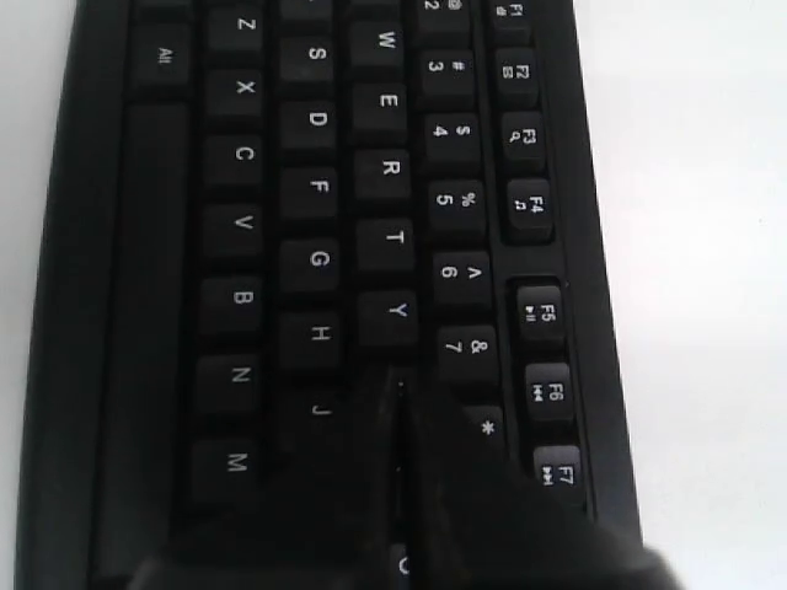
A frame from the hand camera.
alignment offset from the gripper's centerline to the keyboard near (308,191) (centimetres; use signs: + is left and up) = 2.3, 3.8
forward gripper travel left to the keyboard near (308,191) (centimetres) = 5.3
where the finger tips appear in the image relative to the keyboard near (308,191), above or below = below
